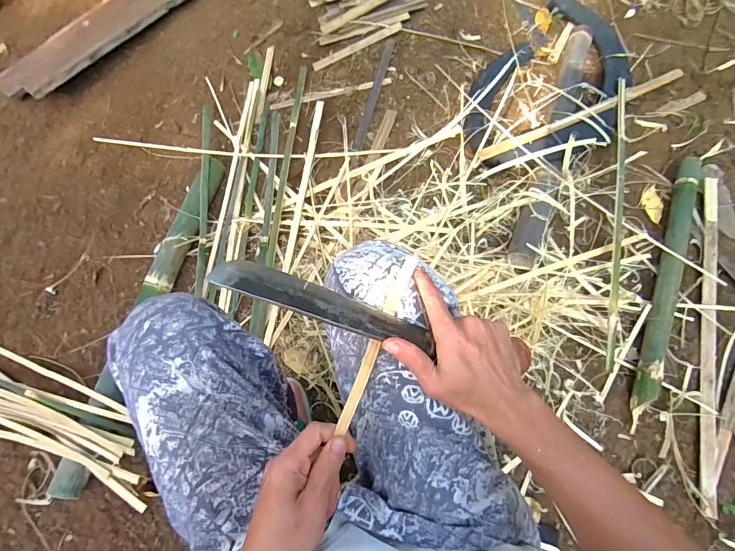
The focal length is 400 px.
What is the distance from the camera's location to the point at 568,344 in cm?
81.0

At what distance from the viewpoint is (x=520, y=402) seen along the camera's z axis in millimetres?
362

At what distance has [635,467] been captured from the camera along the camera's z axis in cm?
71.9

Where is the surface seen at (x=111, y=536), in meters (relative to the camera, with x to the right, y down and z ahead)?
(-0.462, 0.471, 0.718)

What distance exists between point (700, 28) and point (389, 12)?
0.886m

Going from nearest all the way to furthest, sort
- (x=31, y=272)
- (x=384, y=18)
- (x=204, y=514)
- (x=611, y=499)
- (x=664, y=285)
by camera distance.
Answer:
(x=611, y=499), (x=204, y=514), (x=664, y=285), (x=31, y=272), (x=384, y=18)

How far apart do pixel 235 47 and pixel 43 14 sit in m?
0.757

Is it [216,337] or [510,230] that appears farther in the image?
[510,230]

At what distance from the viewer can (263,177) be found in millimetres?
980

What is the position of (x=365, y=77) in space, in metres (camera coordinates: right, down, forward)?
(-0.004, -0.518, 1.037)

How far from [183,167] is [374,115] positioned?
507 millimetres

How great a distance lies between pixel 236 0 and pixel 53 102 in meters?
0.623

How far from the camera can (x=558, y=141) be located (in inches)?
35.77

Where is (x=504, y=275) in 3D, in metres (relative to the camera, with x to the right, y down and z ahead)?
(0.290, -0.001, 0.840)

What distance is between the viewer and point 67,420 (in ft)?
2.389

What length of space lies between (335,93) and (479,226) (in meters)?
0.509

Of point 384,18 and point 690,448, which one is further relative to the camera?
point 384,18

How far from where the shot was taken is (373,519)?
0.434 m

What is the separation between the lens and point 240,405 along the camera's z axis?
0.414 m

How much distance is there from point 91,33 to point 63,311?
853 mm

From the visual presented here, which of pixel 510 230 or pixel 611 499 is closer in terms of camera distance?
pixel 611 499

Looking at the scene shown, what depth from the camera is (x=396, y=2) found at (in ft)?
3.541

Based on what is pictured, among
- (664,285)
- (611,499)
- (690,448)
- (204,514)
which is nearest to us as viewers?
(611,499)
